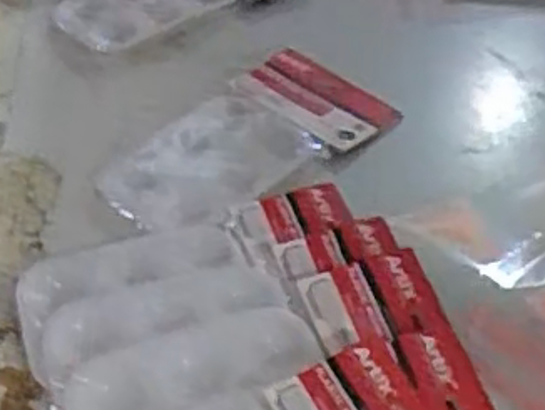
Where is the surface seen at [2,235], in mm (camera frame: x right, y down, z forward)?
(-158, 17, 540)

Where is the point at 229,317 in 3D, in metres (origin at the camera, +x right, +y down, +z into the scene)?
(-0.021, 0.056, 0.468)

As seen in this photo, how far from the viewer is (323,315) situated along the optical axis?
1.540 feet

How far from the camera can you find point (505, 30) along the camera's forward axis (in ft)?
2.24

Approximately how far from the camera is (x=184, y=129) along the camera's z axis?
1.920ft

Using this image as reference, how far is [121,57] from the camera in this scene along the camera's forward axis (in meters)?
0.66

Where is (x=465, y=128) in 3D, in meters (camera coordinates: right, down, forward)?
(0.121, -0.048, 0.613)

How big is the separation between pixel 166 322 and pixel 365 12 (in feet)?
1.10

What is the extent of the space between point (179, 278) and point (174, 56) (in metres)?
0.23

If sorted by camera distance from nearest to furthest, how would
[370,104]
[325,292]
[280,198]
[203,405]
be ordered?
[203,405] → [325,292] → [280,198] → [370,104]

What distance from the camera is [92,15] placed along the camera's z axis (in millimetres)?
691

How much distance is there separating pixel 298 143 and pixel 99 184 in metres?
0.13

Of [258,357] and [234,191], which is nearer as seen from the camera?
[258,357]

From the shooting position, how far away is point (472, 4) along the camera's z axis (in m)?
0.72

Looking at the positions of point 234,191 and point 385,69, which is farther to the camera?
point 385,69

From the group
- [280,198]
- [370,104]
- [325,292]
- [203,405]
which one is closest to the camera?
[203,405]

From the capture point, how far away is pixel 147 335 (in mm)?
457

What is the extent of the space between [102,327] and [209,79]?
9.12 inches

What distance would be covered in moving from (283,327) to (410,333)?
0.06 m

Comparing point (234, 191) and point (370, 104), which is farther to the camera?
point (370, 104)

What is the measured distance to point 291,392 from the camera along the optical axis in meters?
0.42

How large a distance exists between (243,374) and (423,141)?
0.23 metres

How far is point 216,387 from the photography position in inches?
17.11
